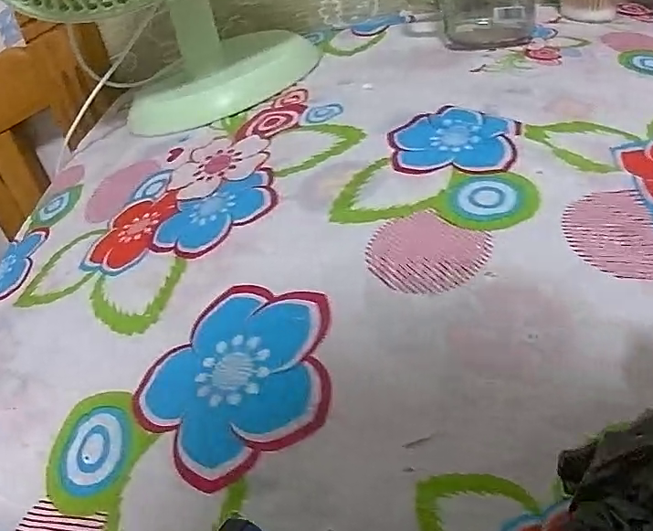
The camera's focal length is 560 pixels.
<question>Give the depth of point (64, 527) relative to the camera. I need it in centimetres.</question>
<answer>The depth is 17.9 cm.</answer>
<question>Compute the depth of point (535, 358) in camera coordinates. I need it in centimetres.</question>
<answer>Maybe 17.9 cm.</answer>
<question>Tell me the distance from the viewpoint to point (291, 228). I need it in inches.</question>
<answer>10.8 in from the camera.</answer>
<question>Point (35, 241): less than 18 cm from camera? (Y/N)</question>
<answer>N</answer>
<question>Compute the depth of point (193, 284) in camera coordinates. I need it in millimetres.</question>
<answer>Maybe 263 mm.</answer>
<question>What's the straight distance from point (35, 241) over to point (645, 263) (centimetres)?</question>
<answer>Close to 37.1 cm.</answer>
